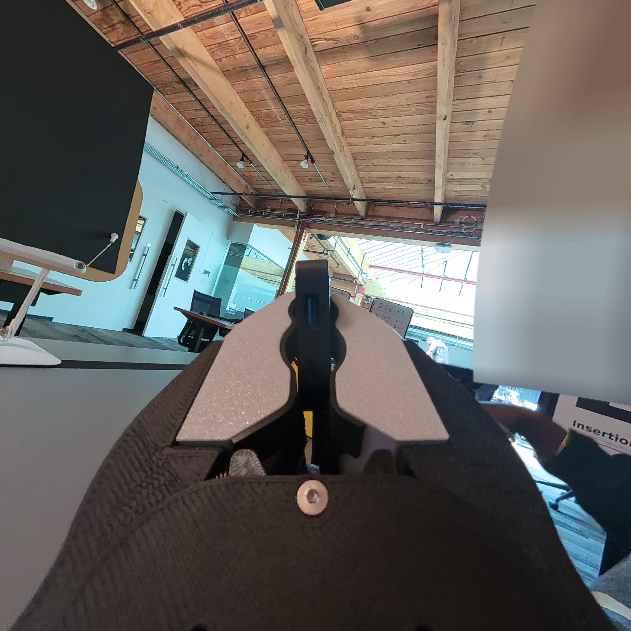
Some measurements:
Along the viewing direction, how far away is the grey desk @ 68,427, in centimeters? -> About 26.8 centimeters from the camera.
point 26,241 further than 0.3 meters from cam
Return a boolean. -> True
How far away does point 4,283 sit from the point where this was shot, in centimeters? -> Estimated at 122.2 centimeters.
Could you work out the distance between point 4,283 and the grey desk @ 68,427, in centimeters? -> Approximately 154.6 centimeters.
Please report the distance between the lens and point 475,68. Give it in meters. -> 2.250 meters, roughly.
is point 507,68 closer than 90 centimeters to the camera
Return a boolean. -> False
